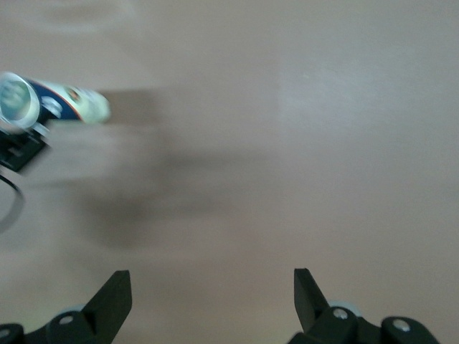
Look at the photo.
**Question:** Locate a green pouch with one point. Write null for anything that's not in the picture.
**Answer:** null

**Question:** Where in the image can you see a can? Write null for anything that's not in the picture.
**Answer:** [54, 104]

